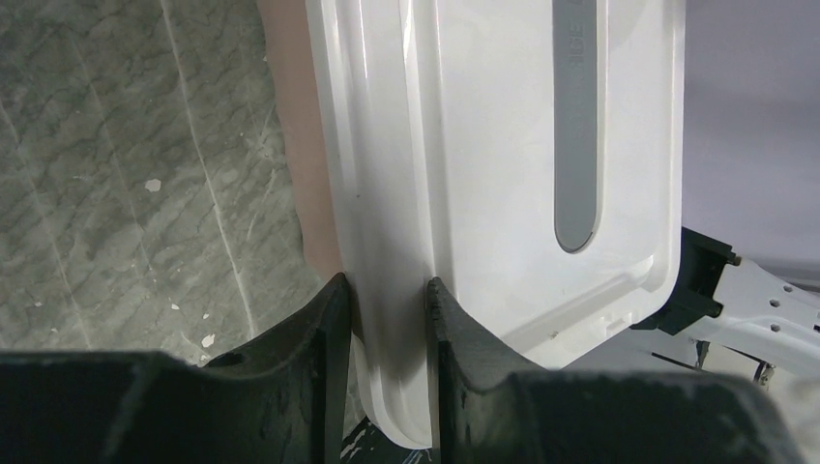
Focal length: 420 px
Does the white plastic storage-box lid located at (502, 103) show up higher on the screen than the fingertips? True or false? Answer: True
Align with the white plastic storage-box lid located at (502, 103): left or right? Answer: Right
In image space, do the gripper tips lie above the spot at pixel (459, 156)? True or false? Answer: False
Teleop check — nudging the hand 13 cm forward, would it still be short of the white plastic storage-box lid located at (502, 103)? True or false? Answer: False
